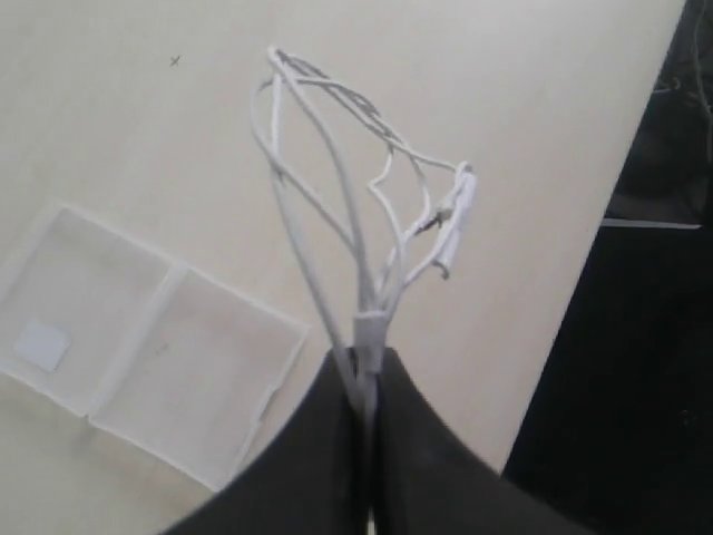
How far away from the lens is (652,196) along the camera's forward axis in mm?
1327

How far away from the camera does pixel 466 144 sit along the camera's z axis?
385 mm

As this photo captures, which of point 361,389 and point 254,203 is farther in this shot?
point 254,203

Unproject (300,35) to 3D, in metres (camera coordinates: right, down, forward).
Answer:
(-0.040, -0.151, 0.402)

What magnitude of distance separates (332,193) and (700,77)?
1.381m

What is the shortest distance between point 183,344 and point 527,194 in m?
0.250

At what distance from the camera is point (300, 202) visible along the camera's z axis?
1.228ft

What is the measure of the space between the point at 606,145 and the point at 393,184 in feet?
0.499

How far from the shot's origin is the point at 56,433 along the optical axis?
340 millimetres

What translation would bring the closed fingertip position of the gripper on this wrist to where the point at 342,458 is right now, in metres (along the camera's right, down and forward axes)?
(-0.003, -0.002, -0.043)

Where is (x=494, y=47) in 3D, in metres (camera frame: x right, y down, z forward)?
(0.102, -0.142, 0.403)

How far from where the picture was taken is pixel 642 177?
1337 millimetres

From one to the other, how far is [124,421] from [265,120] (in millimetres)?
216

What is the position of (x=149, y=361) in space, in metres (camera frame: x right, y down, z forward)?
(-0.130, 0.075, 0.350)

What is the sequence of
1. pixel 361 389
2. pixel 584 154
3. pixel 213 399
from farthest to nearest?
pixel 584 154 → pixel 213 399 → pixel 361 389

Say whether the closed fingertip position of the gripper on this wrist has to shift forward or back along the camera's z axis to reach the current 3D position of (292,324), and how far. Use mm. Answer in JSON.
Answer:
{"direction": "forward", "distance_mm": 237}

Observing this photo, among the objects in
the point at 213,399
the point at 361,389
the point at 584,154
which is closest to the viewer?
the point at 361,389

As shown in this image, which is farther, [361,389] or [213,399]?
[213,399]

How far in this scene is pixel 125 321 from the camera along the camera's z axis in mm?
355

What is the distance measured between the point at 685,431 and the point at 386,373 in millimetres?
357

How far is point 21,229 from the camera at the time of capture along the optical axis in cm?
36.6

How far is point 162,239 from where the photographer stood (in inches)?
14.45

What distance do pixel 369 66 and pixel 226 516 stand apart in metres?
0.372

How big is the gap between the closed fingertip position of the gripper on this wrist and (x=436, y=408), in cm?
24.4

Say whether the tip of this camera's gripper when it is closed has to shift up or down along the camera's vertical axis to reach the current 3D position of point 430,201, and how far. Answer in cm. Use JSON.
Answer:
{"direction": "up", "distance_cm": 6.0}

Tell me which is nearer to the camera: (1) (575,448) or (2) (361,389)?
(2) (361,389)

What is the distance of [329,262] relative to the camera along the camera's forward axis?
1.200 ft
